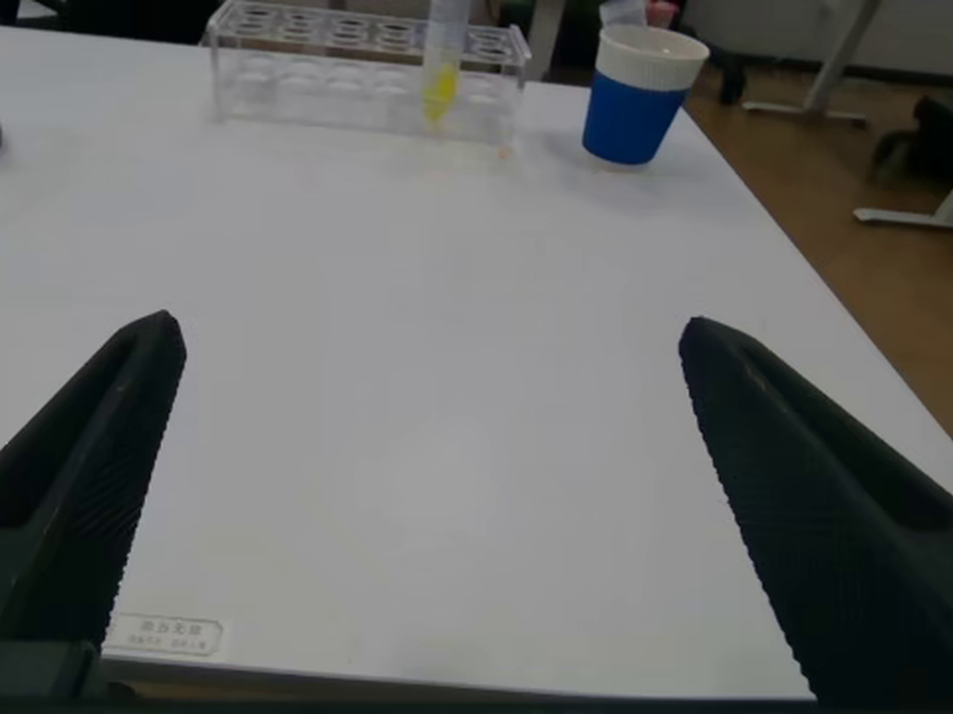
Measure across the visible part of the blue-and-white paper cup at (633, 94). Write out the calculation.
Actual size ≈ 6.5 cm
Edge pixels: (595, 87), (682, 104)
Apparent size = sqrt((682 - 595)^2 + (104 - 87)^2) = 89 px
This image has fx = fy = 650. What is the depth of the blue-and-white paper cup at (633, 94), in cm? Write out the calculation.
Depth = focal length * actual size / apparent size = 650 * 6.5 / 89 = 47.5 cm
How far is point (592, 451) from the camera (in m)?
0.298
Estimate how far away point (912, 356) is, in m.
1.577
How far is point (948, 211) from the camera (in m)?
2.022
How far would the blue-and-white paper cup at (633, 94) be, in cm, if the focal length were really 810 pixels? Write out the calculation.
Depth = focal length * actual size / apparent size = 810 * 6.5 / 89 = 59.2 cm
